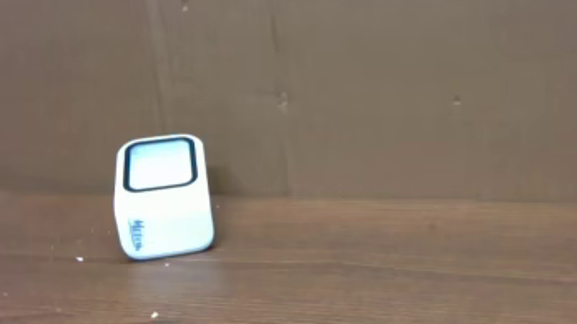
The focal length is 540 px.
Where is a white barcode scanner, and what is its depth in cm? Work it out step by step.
Location: (165, 226)
Endpoints: (113, 203), (209, 190)
Apparent size = sqrt((209 - 113)**2 + (203 - 190)**2) = 97 px
Real size ~ 8.9 cm
Distance from the camera = focal length * real size / apparent size = 540 * 8.9 / 97 = 49.5 cm
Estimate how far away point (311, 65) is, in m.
0.587
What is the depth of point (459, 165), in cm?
60.6
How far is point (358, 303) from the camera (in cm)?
44.5
